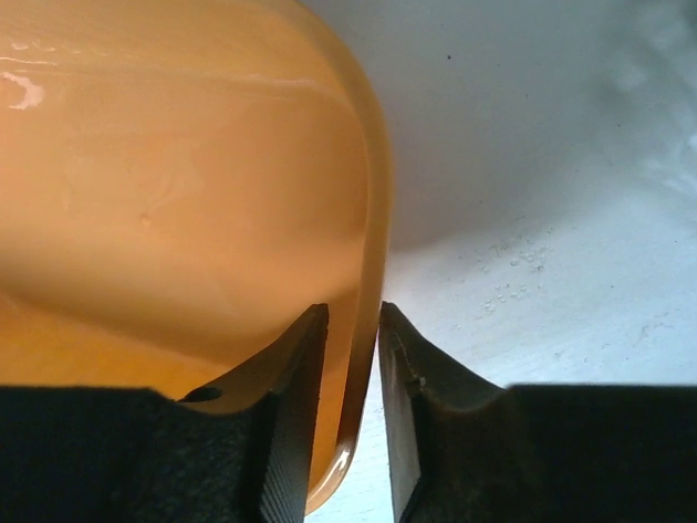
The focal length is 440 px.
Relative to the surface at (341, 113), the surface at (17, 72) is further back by 31mm.
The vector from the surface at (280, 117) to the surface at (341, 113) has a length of 24mm.
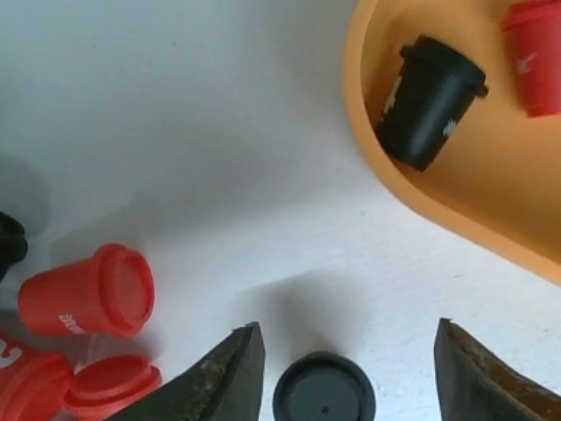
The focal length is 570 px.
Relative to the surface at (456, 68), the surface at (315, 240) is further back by 32mm.
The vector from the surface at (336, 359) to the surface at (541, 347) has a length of 96mm.
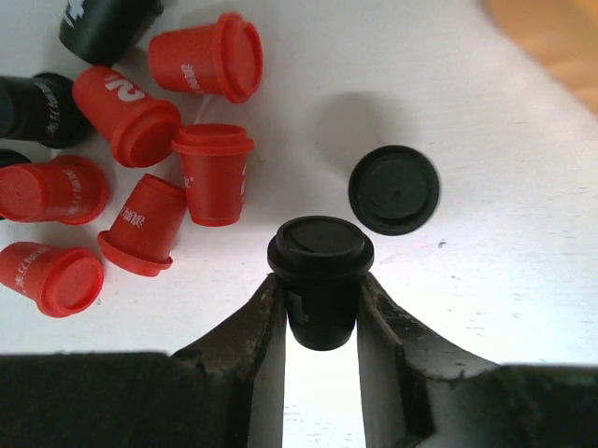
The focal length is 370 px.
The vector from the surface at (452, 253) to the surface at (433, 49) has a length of 99mm.
